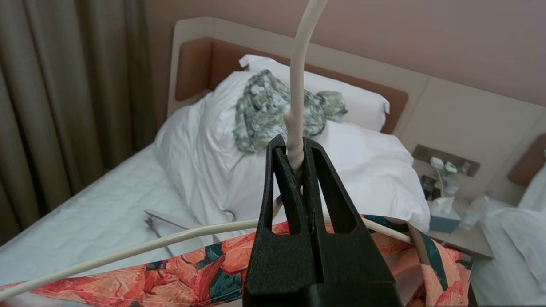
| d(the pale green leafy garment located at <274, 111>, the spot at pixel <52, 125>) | 1199 millimeters |
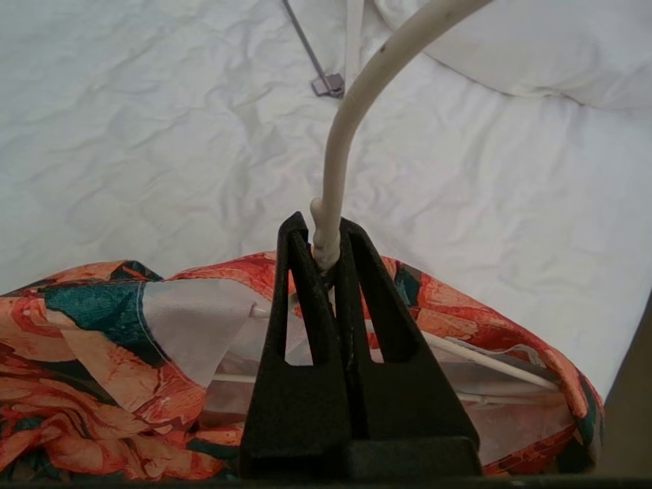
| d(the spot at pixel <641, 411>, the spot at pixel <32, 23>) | 1575 millimeters |
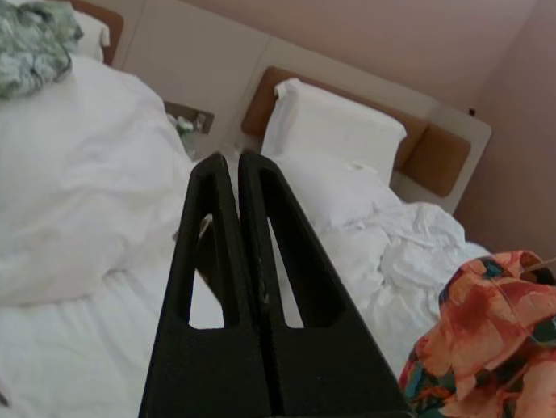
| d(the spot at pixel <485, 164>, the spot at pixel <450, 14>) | 797 millimeters |
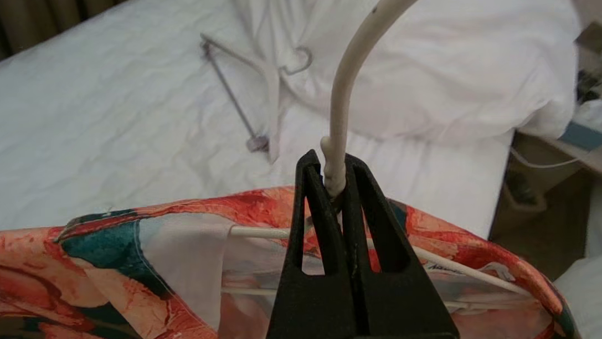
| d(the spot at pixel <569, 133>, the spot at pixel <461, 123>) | 616 millimeters |
